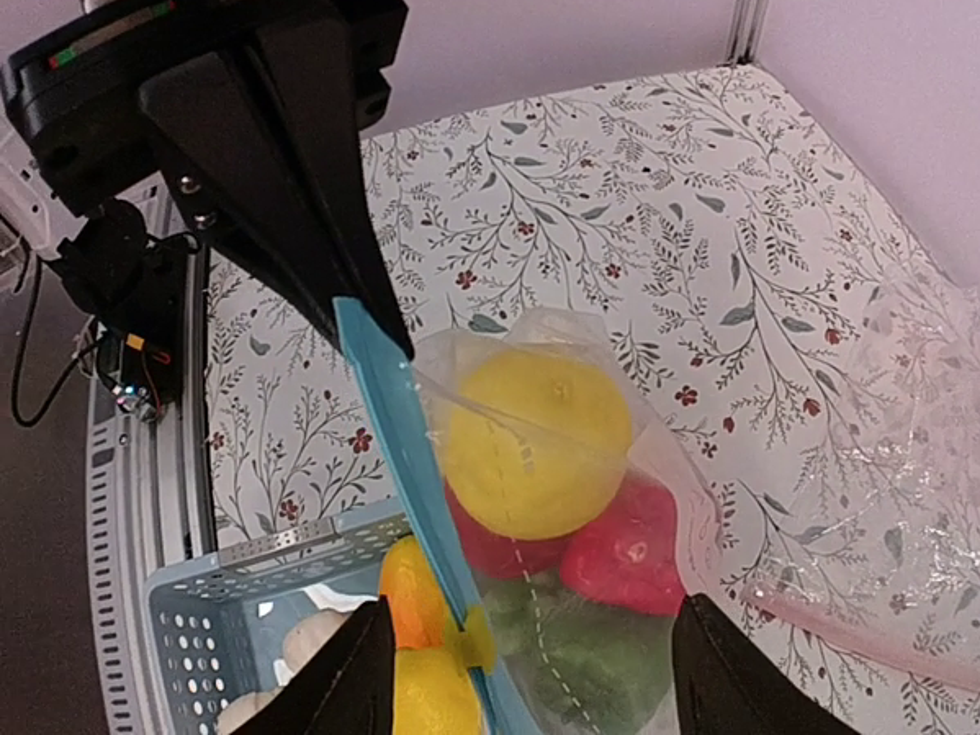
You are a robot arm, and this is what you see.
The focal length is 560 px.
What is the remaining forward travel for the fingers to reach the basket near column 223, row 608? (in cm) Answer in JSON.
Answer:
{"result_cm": 15.5}
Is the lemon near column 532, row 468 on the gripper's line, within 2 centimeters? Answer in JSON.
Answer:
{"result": false}
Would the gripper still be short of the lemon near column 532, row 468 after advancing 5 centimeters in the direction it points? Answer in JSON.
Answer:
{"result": true}
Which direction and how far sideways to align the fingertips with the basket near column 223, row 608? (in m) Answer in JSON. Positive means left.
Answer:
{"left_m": 0.220}
